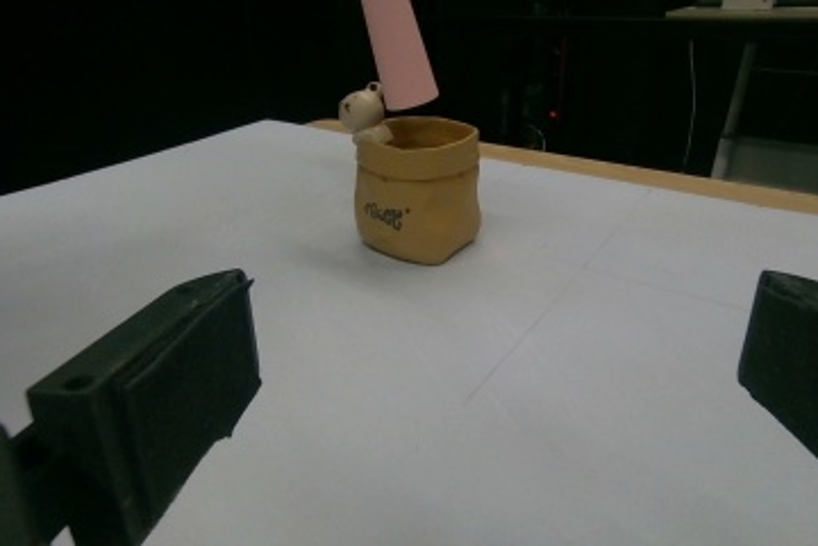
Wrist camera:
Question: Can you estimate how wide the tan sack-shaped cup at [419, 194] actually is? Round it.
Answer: 8 centimetres.

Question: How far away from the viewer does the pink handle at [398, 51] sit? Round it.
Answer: 26 centimetres.

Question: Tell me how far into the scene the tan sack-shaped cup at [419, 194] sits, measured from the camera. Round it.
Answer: 29 centimetres.

